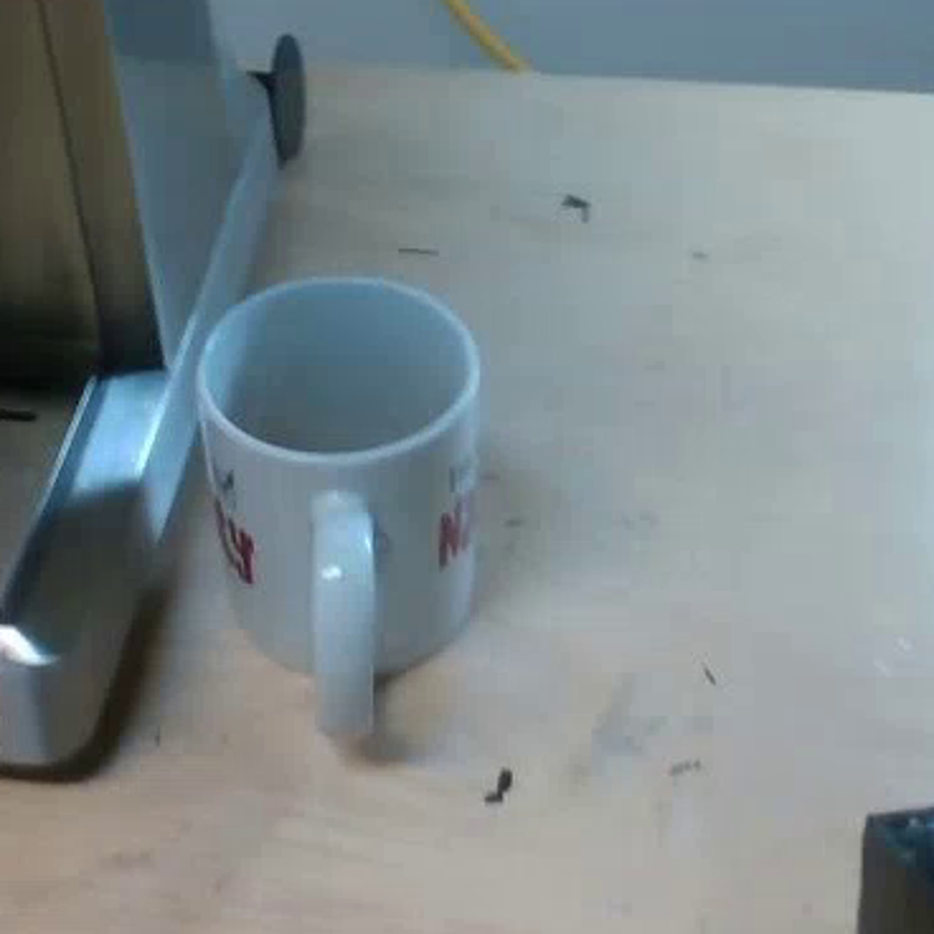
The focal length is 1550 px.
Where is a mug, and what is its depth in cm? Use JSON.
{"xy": [333, 381], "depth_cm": 48.5}
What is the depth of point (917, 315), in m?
0.599
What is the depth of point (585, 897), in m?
0.435
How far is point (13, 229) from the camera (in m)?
0.474
